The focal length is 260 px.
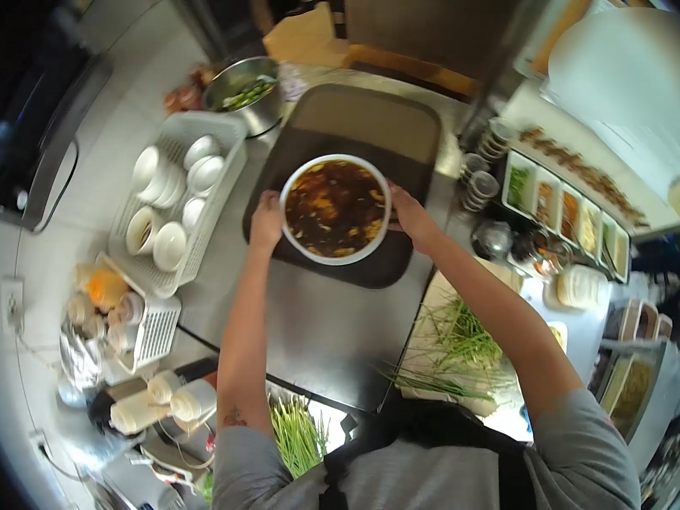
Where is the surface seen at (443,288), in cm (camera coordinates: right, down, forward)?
(19.6, 6.3, 46.8)

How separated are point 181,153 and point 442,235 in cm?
67.3

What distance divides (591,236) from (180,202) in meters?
1.01

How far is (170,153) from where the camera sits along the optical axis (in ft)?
1.85

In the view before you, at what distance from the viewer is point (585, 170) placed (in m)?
0.32

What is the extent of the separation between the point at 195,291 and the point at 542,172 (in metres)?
0.85

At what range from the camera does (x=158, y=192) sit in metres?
0.47

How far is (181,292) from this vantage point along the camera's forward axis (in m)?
0.53

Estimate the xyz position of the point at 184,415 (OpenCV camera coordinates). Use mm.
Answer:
(-261, 255, 311)

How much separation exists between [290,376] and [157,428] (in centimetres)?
49.0

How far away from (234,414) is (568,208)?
0.73m

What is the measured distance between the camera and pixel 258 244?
1.333ft

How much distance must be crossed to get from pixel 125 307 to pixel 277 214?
35.6 centimetres

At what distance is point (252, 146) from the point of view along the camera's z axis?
58.8cm

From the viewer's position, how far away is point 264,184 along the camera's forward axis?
55.6 cm

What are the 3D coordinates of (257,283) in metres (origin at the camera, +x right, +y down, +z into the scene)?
(-0.124, 0.042, 0.376)

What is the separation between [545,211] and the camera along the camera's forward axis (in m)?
0.42

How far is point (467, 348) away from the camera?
435 millimetres
